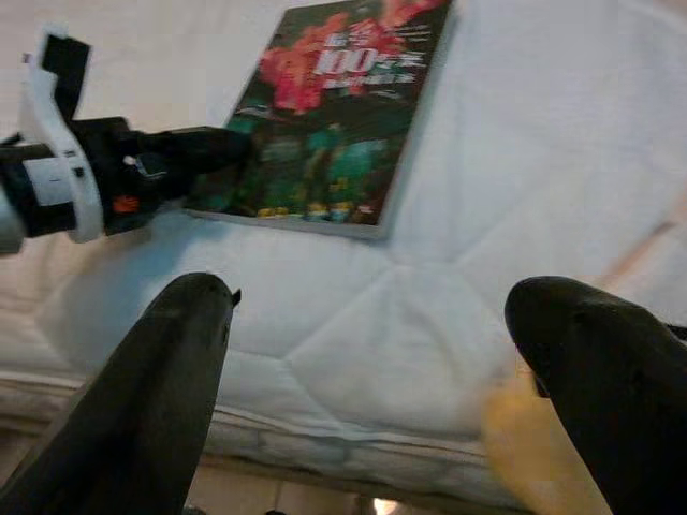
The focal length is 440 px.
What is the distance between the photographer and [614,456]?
7.0 cm

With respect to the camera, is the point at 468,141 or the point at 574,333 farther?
the point at 468,141

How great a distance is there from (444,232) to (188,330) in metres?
0.184

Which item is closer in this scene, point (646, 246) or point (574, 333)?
point (574, 333)

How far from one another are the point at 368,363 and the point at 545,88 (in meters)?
0.194

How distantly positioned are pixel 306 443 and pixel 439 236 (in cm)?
15.3

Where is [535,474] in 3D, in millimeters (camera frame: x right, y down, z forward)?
(87, 98, 196)

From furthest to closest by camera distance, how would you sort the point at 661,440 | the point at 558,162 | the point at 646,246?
the point at 558,162
the point at 646,246
the point at 661,440

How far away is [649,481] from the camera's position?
0.209ft

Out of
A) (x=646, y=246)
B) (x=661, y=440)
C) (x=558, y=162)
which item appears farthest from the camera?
(x=558, y=162)

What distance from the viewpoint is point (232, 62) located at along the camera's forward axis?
356 mm

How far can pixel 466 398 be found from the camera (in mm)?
219

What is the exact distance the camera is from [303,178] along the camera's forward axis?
0.265 m

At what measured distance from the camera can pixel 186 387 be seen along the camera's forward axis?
71 millimetres

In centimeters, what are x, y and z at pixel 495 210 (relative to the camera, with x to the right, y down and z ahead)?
(8.2, -2.5, 23.3)

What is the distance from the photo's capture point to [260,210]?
0.875 ft

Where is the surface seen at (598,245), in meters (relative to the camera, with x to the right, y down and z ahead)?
(0.124, -0.006, 0.209)

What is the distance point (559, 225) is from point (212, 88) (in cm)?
27.5

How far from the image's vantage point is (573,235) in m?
0.215

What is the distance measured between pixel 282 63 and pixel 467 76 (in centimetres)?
13.5

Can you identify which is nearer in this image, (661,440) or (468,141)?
(661,440)

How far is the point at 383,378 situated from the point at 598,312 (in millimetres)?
169

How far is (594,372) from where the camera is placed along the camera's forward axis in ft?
0.239
